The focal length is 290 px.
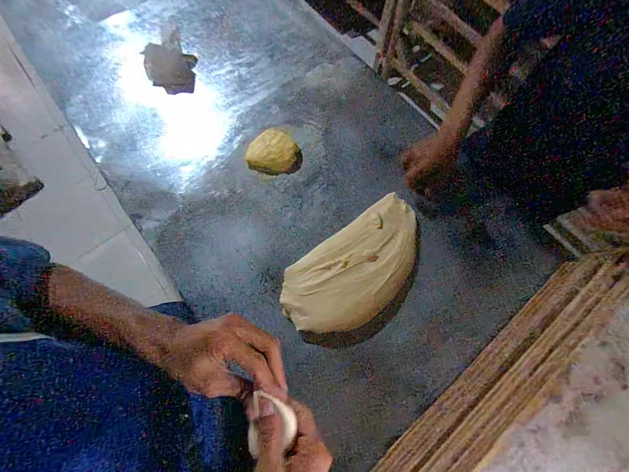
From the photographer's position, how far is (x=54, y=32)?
0.854m

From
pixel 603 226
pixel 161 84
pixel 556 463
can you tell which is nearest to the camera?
pixel 556 463

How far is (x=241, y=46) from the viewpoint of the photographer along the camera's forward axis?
2.525 feet

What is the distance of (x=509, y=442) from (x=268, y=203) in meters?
0.507

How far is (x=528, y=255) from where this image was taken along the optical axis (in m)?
0.525

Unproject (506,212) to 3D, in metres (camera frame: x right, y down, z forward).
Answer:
(0.357, -0.043, 0.541)

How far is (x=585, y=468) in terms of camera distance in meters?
0.323

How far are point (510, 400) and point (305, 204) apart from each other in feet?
1.467

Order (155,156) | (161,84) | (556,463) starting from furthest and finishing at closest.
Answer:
(161,84) → (155,156) → (556,463)

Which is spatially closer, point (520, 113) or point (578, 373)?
point (578, 373)

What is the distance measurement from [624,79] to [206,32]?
0.879m

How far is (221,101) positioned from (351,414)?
27.67 inches

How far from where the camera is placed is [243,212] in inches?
23.02

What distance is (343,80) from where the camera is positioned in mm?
686

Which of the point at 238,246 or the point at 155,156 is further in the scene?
the point at 155,156

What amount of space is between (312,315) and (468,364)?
27.5 cm

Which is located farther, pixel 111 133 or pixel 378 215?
pixel 111 133

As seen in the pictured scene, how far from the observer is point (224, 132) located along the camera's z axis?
651mm

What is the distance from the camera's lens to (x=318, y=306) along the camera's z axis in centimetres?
50.0

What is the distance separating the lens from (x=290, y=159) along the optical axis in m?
0.614

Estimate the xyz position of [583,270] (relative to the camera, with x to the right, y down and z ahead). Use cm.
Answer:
(44.4, 5.7, 48.2)

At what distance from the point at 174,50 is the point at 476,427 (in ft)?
3.041

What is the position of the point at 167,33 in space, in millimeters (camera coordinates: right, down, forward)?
(-393, -541, 777)
